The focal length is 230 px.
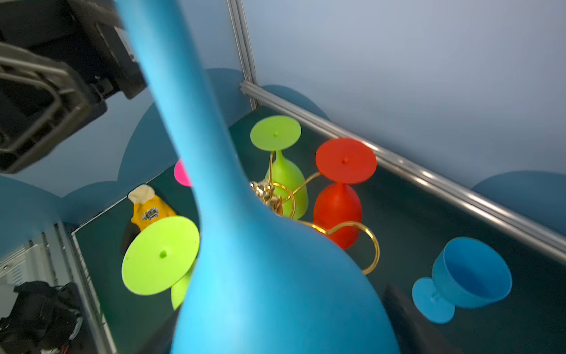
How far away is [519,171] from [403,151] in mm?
221

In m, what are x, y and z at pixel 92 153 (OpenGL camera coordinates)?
(-0.533, 0.063, -0.653)

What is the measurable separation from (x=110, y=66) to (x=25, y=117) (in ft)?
0.239

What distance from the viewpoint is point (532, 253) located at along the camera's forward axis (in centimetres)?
47.1

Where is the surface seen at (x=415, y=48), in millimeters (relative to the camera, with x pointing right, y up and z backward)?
(261, 237, -429)

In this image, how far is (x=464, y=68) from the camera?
39.3 centimetres

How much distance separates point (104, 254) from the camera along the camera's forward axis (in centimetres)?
59.7

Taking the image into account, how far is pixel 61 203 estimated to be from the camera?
663 millimetres

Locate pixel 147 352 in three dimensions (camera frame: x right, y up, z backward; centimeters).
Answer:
(-3.7, -4.5, -6.6)

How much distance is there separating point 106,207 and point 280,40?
29.00 inches

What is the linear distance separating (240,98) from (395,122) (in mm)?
581

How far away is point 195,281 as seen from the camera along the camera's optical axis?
0.196 feet

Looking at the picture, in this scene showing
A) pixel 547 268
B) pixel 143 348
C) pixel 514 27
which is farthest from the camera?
pixel 547 268

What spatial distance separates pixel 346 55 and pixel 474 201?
425mm

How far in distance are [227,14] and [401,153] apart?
2.176 feet

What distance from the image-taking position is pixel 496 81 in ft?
1.226

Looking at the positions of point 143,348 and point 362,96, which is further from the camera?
point 362,96

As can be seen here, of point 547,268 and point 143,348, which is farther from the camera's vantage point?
point 547,268

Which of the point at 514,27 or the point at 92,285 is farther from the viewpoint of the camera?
the point at 92,285

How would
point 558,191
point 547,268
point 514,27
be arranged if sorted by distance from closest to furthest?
point 514,27 → point 558,191 → point 547,268

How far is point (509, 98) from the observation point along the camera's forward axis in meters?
0.375

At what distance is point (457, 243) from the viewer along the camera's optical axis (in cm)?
35.4

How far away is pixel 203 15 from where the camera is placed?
66.8 centimetres
